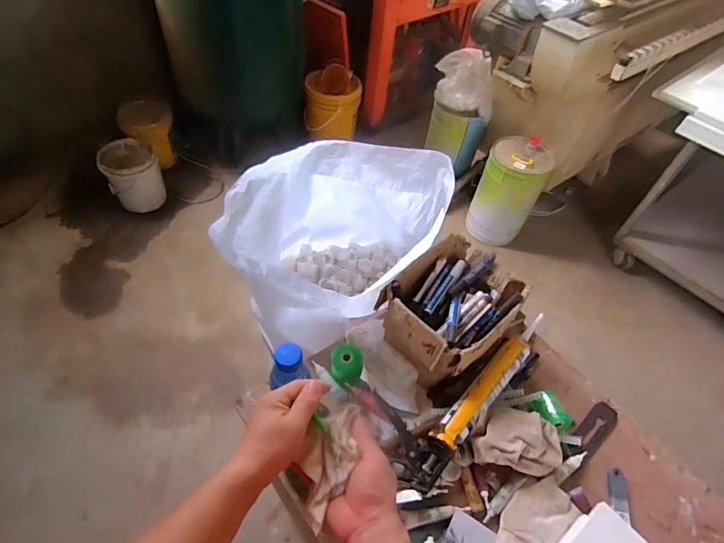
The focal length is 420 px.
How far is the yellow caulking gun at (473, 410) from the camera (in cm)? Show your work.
Edge pixels: (520, 337), (411, 483)
Physical size ≈ 31.8 cm
Size in pixels = √((520 - 411)² + (483 - 337)²) = 182 px
Depth = focal length · physical size / size in pixels = 420 · 31.8 / 182 = 73.4 cm
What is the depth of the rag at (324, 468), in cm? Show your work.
Edge pixels: (354, 404), (314, 533)
Physical size ≈ 15.7 cm
Size in pixels = √((354 - 314)² + (533 - 404)²) = 135 px
Depth = focal length · physical size / size in pixels = 420 · 15.7 / 135 = 48.8 cm
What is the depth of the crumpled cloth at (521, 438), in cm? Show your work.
Edge pixels: (471, 443), (560, 443)
Physical size ≈ 15.1 cm
Size in pixels = 560 - 471 = 89 px
Depth = focal length · physical size / size in pixels = 420 · 15.1 / 89 = 71.3 cm
